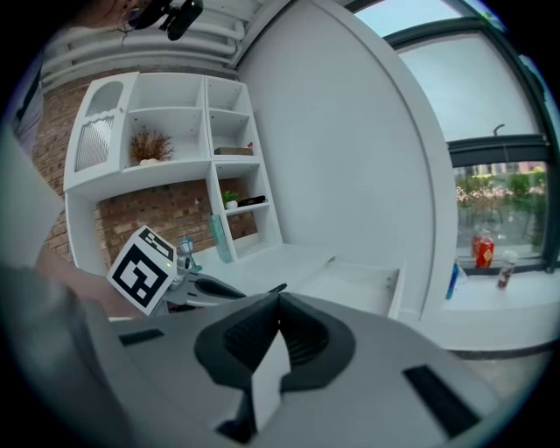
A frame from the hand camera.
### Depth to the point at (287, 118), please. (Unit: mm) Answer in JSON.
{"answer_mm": 670}

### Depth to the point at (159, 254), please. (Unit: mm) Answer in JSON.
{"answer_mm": 114}

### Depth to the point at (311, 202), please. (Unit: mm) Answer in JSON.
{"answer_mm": 720}

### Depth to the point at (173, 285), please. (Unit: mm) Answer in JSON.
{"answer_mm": 124}

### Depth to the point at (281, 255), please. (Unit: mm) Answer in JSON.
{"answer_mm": 600}

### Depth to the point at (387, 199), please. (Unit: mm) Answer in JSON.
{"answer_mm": 457}

